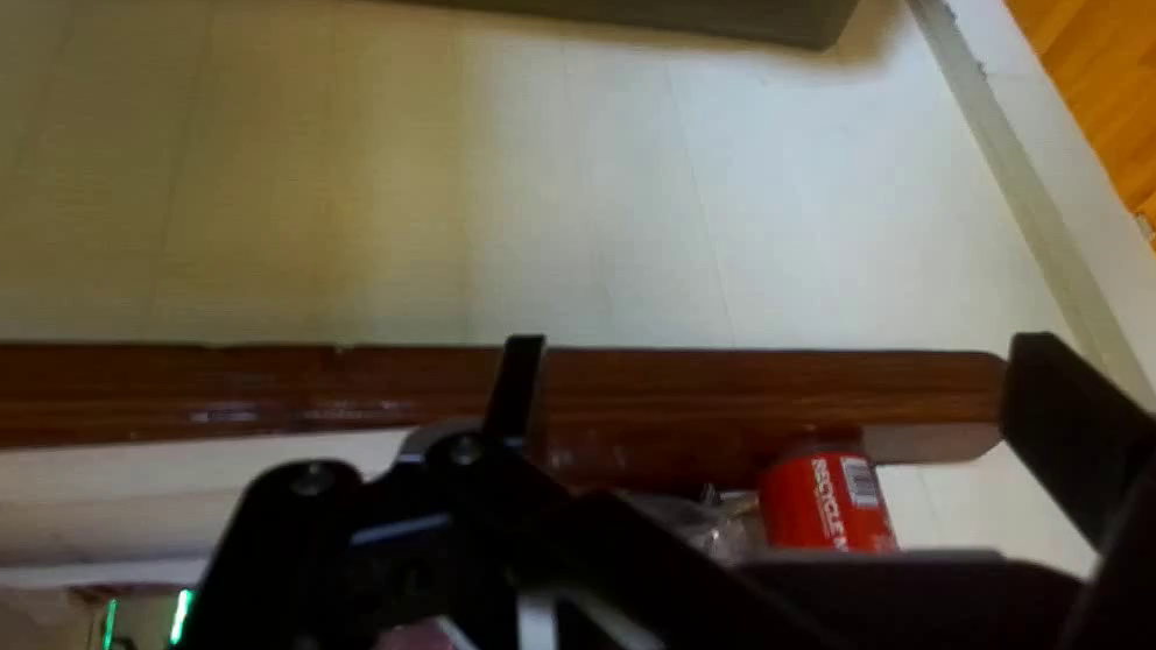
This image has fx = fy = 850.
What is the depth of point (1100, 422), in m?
0.13
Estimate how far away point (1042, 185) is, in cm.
64.5
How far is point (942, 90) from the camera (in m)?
0.75
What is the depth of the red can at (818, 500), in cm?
43.5
